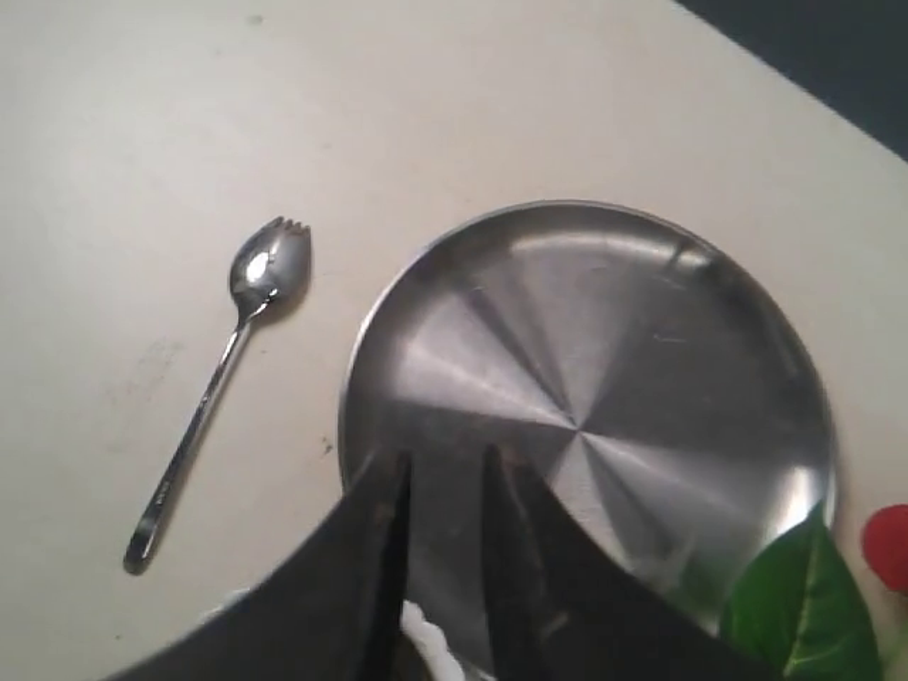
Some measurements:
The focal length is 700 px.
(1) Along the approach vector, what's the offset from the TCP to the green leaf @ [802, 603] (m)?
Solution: Around 0.139 metres.
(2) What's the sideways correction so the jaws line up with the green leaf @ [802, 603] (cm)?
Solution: Right: 15.3 centimetres.
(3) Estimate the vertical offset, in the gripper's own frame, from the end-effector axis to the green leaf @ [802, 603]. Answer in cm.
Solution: Down: 15.3 centimetres.
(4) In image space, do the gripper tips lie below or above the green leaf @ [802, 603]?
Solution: Above.
